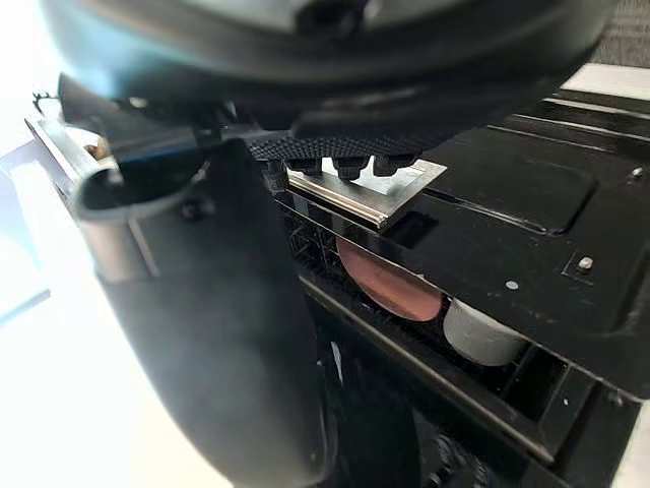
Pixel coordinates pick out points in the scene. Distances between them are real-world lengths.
Can you measure the spot at pixel (x=336, y=412) to the spot at pixel (x=329, y=465)? Roughly is fine. -> 0.10 meters
how far between the spot at pixel (x=235, y=451) and the spot at pixel (x=90, y=179)
Roughly is fine. -> 0.06 meters
Estimate the extra distance from the camera to the spot at pixel (x=638, y=62) compared with the spot at pixel (x=90, y=179). Roughly is fine. -> 0.41 meters
Estimate the distance from the camera to the spot at pixel (x=329, y=465). Roughly is fine. -> 0.07 meters
Is the spot at pixel (x=235, y=451) further away from the camera than the spot at pixel (x=336, y=412)? Write 1 for yes and 0 for no. -> 0
